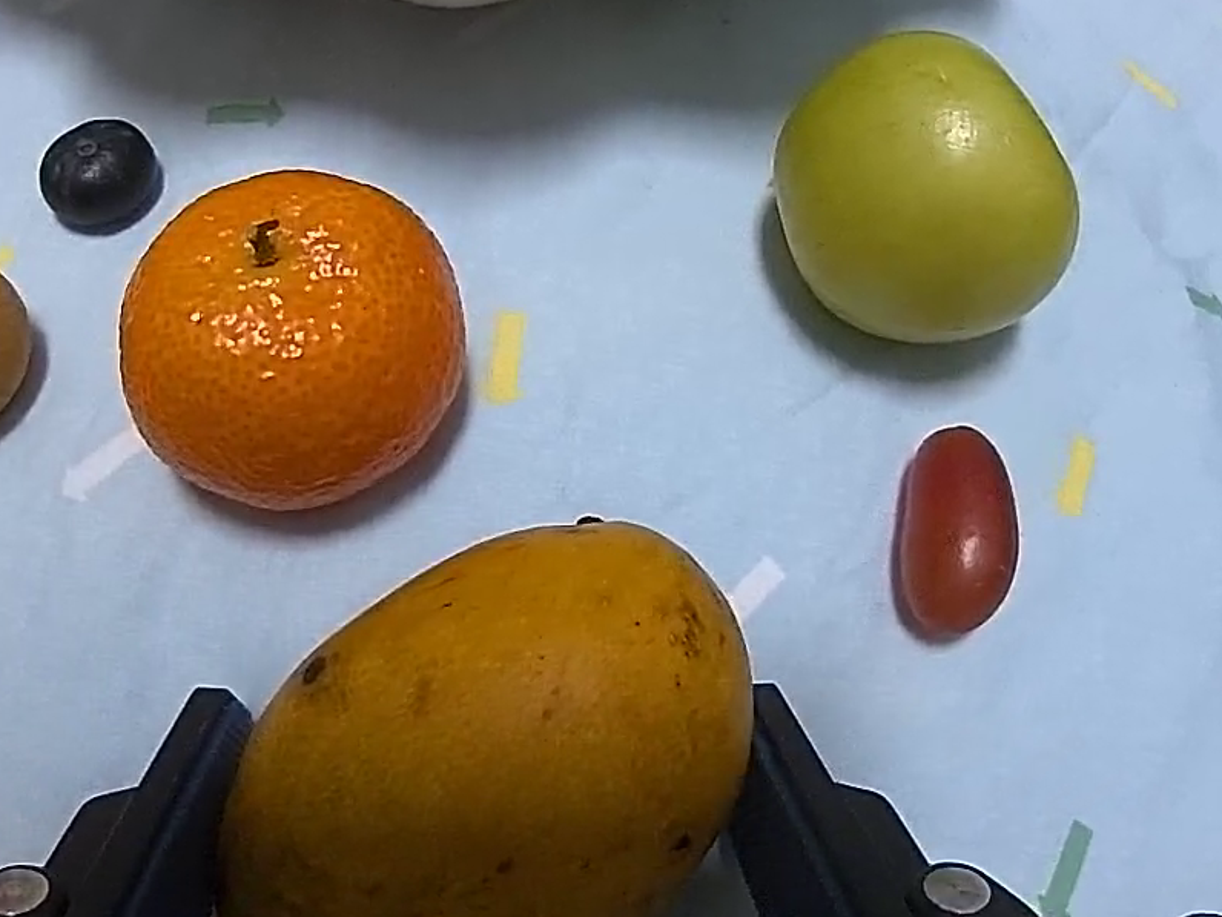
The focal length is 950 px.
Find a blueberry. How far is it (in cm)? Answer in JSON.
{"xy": [97, 171], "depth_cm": 14.9}
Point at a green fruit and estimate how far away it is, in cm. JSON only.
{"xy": [924, 191], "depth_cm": 11.4}
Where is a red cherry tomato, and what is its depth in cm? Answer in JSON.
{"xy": [958, 496], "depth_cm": 12.1}
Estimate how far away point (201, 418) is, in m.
0.112
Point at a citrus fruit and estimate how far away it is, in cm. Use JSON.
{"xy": [293, 344], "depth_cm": 11.0}
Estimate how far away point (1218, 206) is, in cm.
15.4
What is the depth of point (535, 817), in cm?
8.7
